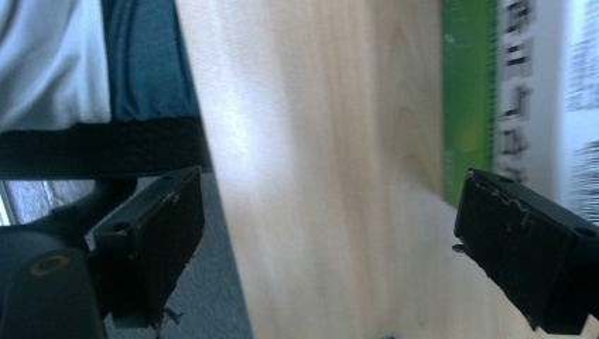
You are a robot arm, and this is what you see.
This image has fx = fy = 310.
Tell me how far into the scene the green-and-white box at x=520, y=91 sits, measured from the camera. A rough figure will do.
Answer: 0.12 m
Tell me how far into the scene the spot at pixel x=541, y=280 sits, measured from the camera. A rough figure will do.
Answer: 0.07 m
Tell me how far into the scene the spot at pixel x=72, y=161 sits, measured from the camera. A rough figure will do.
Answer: 0.36 m
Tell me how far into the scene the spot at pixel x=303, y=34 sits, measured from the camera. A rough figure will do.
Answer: 0.18 m
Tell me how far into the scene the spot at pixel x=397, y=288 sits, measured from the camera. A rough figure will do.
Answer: 0.21 m
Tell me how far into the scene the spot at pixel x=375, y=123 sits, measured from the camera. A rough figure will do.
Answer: 0.19 m
